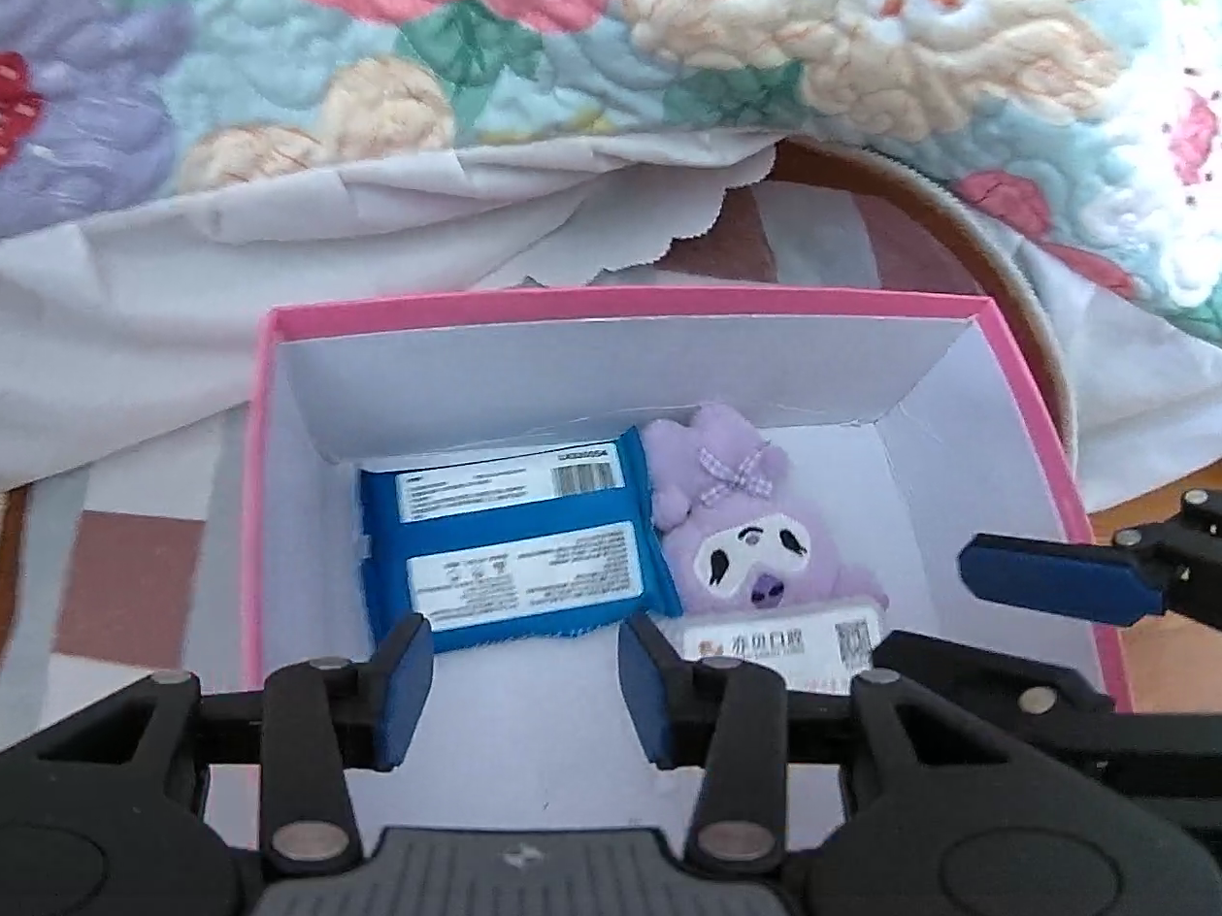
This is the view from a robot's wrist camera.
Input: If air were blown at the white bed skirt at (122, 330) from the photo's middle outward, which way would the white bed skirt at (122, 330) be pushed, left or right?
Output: Left.
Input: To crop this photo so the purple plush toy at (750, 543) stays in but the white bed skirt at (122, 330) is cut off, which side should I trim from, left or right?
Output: Left.
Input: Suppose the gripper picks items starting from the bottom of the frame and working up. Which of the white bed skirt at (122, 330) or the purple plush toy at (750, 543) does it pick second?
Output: The white bed skirt.
